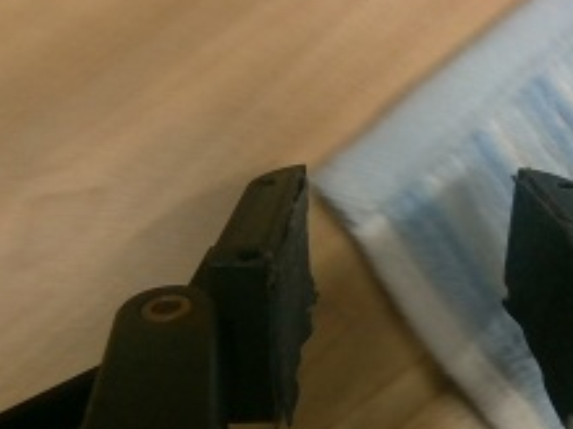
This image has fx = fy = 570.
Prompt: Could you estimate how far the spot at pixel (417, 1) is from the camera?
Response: 12.0 cm

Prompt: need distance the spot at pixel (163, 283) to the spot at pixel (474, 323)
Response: 6.3 cm

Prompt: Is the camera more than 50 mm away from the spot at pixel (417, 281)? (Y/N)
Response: Y

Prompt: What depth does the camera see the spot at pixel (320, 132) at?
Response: 11.8 cm

